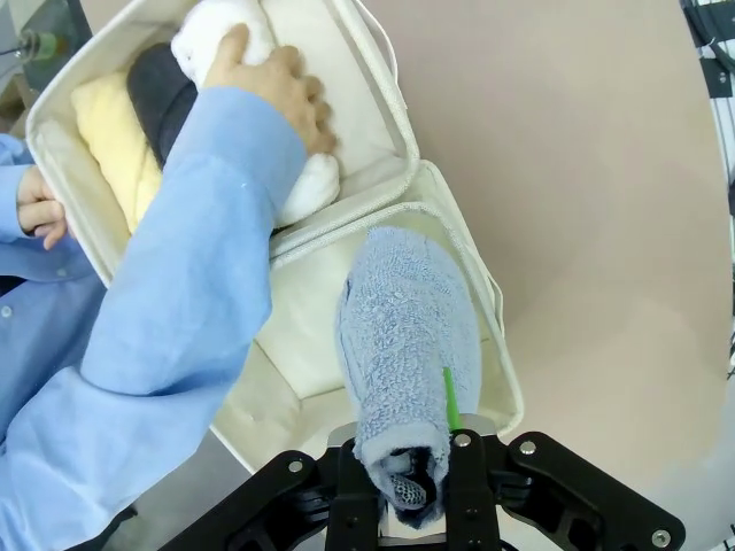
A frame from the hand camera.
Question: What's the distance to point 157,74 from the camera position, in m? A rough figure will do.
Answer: 0.30

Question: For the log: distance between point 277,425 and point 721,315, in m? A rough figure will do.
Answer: 0.59

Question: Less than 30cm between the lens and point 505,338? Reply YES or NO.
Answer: NO

